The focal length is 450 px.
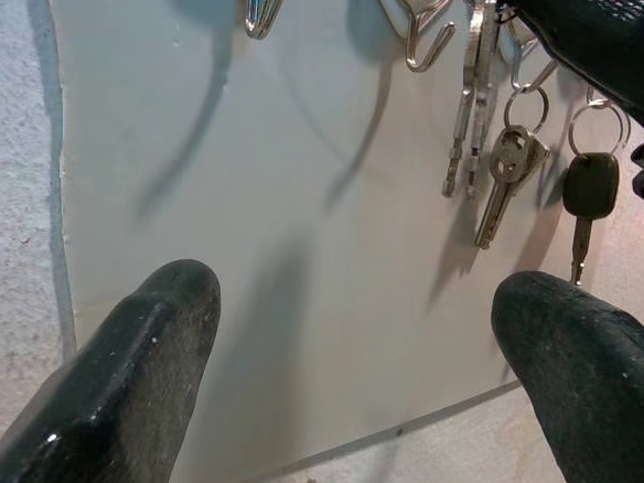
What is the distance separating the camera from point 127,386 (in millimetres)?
61

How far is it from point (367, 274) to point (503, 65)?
10.4 cm

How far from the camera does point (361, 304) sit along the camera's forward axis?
0.183 meters

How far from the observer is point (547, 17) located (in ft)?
0.370

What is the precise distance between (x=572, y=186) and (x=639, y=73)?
136mm

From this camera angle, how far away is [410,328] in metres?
0.201

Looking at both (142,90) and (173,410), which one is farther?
(142,90)

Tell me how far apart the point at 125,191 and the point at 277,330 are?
72 millimetres

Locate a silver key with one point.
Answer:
[506, 164]

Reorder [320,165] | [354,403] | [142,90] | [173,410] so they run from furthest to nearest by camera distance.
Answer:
[354,403] → [320,165] → [142,90] → [173,410]

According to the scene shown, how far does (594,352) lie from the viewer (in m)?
0.069

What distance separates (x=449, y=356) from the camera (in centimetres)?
22.2

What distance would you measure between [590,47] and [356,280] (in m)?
0.107

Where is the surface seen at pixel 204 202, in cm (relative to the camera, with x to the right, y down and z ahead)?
(-3.6, -1.2, 13.9)

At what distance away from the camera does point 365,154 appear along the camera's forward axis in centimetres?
16.5

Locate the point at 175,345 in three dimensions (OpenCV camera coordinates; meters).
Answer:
(-0.024, 0.017, 0.075)

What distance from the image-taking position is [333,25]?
5.78 inches

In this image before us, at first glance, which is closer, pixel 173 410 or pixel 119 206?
pixel 173 410

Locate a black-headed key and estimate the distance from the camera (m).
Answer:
(589, 192), 0.225 m
